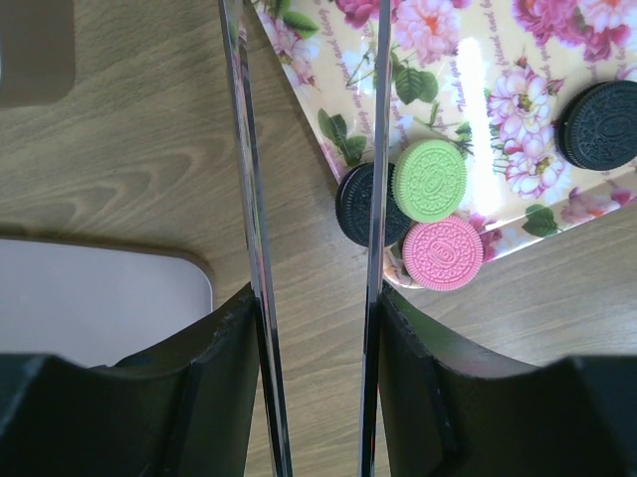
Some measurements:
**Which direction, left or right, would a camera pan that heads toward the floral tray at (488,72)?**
right

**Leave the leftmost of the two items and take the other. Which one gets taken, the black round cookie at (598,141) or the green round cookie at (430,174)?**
the black round cookie

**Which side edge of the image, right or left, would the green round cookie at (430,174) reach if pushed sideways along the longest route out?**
left

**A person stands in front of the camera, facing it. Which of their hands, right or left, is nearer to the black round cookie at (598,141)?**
left

